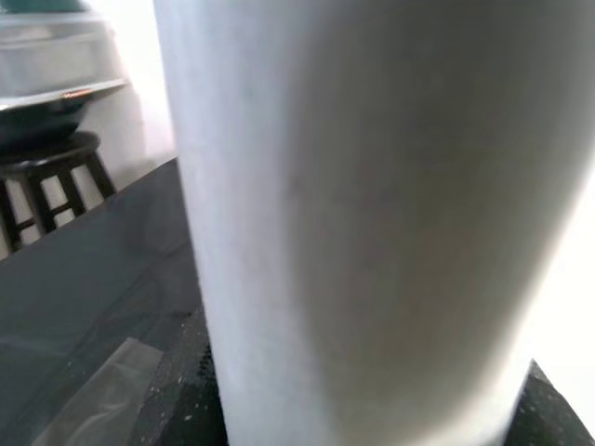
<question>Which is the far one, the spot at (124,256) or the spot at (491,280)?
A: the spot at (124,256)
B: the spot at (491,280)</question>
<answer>A</answer>
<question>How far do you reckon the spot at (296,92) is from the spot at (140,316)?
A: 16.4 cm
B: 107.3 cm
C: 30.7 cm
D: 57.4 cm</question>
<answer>C</answer>
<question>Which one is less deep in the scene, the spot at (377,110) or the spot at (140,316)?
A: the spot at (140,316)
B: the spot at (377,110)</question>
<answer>B</answer>
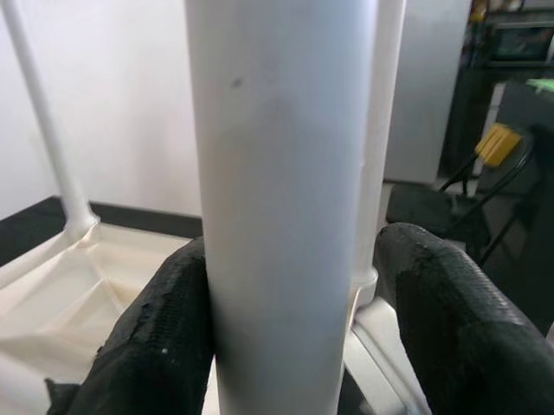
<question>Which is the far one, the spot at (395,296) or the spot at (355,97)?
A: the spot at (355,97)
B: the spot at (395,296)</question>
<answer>B</answer>
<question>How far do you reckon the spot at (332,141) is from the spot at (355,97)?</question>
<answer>0.9 cm</answer>
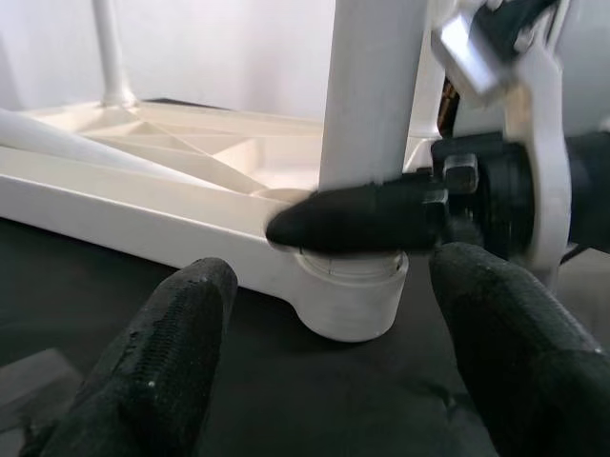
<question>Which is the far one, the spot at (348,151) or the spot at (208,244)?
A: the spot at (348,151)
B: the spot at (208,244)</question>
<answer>B</answer>
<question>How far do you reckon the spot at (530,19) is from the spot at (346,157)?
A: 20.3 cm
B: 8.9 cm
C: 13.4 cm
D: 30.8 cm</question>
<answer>B</answer>
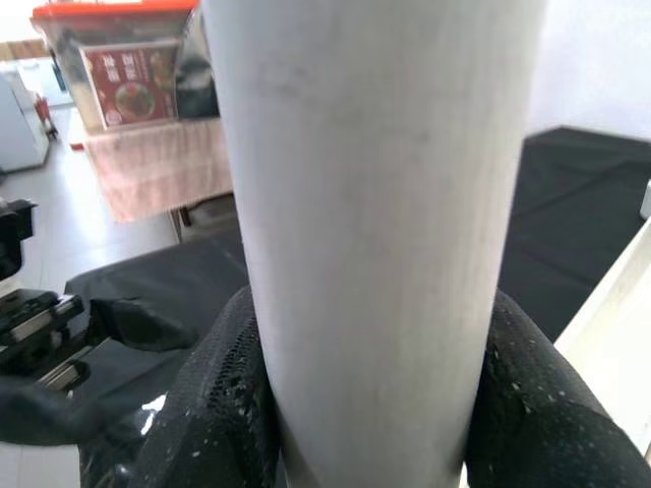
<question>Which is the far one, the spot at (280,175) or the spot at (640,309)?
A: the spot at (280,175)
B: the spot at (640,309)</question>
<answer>B</answer>
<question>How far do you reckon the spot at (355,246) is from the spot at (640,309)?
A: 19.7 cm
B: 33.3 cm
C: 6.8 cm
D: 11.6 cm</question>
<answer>B</answer>
